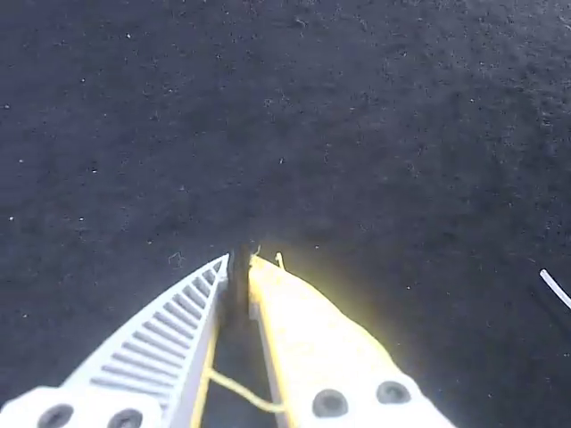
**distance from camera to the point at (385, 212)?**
About 21.2 cm

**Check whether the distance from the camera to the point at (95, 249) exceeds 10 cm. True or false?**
True

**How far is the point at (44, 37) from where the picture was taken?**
About 21.1 cm

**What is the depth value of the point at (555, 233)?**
About 20.8 cm

